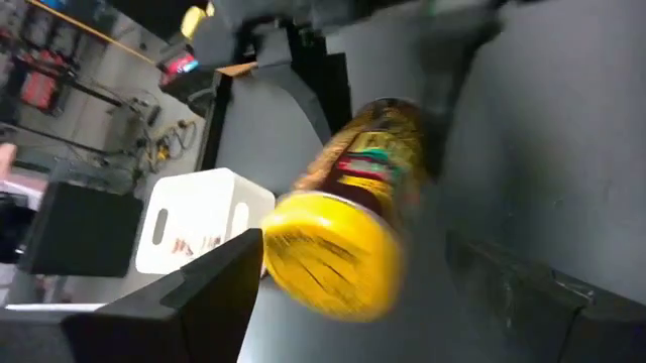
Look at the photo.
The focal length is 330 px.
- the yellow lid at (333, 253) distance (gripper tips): 9 mm
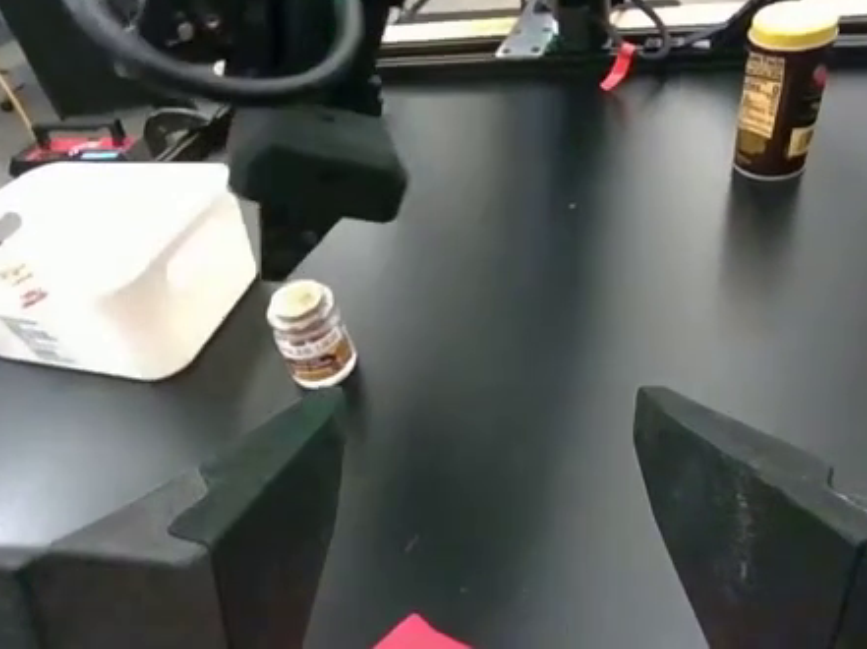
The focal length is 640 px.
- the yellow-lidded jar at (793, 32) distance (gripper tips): 394 mm
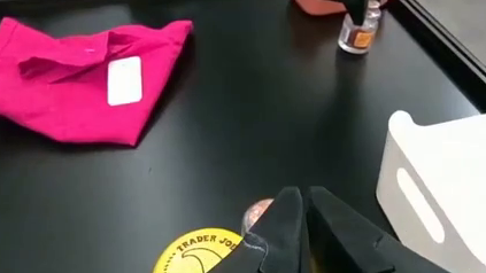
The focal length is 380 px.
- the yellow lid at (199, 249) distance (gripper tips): 84 mm
